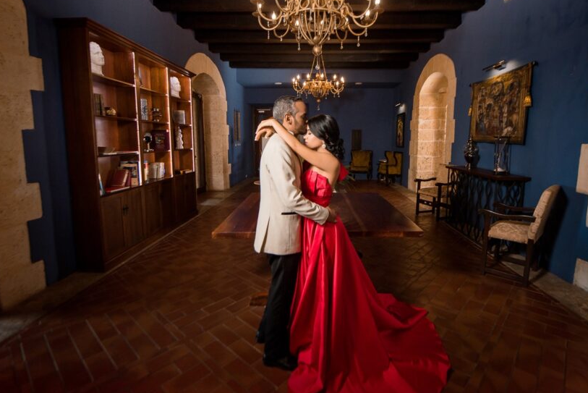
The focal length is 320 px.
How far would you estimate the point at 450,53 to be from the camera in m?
5.72

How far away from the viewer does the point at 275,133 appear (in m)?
1.69

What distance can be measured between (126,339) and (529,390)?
96.6 inches

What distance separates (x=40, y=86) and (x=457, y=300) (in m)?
3.98

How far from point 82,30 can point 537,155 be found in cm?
475

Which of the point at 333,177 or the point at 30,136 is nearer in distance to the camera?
the point at 333,177

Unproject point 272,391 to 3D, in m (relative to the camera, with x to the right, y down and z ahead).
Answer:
(-0.11, 1.03, 1.73)

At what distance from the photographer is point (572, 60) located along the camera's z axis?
2.77 metres

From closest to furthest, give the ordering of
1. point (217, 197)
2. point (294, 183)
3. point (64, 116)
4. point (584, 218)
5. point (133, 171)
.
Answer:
point (294, 183) < point (584, 218) < point (64, 116) < point (133, 171) < point (217, 197)

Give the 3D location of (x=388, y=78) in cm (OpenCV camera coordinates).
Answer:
(284, -351, 914)

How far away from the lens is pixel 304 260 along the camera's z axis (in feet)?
5.98

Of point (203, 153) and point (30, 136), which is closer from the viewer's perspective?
point (30, 136)

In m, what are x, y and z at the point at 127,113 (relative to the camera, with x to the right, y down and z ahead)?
(-1.97, -1.00, 3.97)

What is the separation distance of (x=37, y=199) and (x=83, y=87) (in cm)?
108

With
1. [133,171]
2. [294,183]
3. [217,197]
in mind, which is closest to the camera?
[294,183]

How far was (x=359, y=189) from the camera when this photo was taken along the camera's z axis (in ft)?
27.0

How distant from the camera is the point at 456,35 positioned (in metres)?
5.39

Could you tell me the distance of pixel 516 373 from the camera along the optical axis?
1738mm

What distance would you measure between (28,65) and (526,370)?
423 centimetres

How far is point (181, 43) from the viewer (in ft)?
19.0

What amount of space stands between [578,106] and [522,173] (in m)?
1.04

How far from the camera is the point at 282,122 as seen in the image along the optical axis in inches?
68.5

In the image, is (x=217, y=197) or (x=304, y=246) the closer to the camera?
(x=304, y=246)
